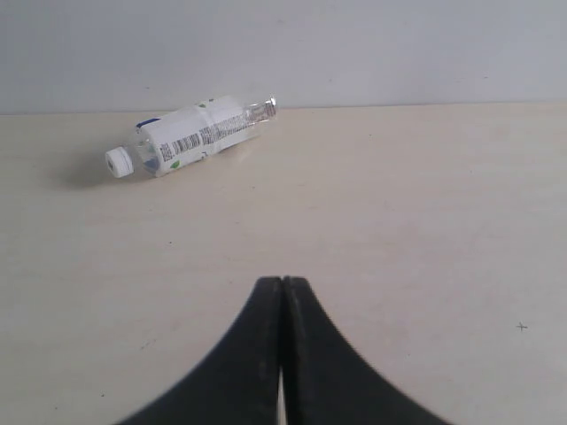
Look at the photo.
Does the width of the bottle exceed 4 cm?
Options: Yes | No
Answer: Yes
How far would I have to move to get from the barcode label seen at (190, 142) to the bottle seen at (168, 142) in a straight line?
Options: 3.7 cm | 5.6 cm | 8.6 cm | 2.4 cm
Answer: 2.4 cm
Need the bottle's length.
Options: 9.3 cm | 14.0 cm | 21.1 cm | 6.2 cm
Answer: 21.1 cm
